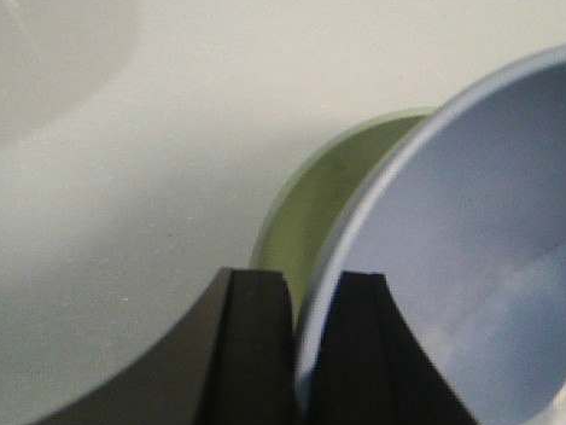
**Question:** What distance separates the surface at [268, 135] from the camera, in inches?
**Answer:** 10.2

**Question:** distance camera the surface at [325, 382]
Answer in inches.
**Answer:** 3.3

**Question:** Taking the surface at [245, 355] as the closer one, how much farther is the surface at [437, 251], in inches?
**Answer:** 2.1

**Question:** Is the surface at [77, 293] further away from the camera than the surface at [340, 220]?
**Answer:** yes

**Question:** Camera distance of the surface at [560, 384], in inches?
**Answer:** 6.2

